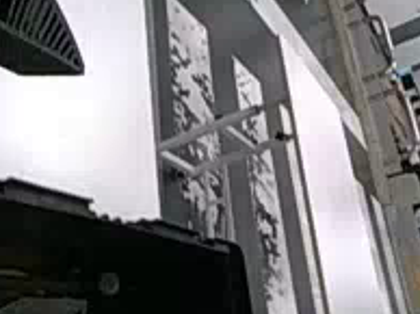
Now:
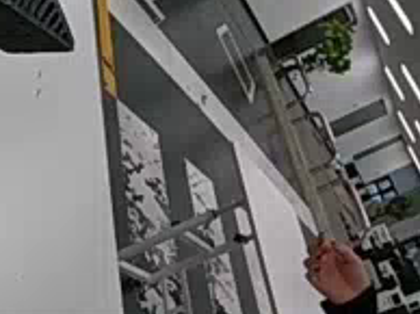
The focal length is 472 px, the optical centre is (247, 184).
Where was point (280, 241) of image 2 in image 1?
[320, 140]
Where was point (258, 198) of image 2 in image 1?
[301, 95]
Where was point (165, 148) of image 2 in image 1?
[213, 45]
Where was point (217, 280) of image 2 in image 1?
[259, 179]
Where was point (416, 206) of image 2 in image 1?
out of view
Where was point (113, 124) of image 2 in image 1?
[161, 16]
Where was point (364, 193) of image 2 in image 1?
[419, 107]
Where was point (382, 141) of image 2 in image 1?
out of view
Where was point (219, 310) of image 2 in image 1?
[259, 208]
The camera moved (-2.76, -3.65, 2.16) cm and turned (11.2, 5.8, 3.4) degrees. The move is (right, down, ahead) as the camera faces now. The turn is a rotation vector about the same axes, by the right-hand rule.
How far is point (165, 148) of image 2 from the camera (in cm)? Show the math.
Same point in image 1: (213, 45)
Lens distortion: small
Without the rotation = (213, 45) rotated by (-11.2, -5.8, -3.4) degrees = (161, 143)
Disparity in y = 143 − 148 = -5 px, too small to triangulate
Estimated depth ≈ 298.1 cm
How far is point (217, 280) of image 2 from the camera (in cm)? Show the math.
Same point in image 1: (259, 179)
Lens distortion: small
Without the rotation = (259, 179) rotated by (-11.2, -5.8, -3.4) degrees = (213, 273)
Disparity in y = 273 − 280 = -7 px, too small to triangulate
Estimated depth ≈ 287.8 cm
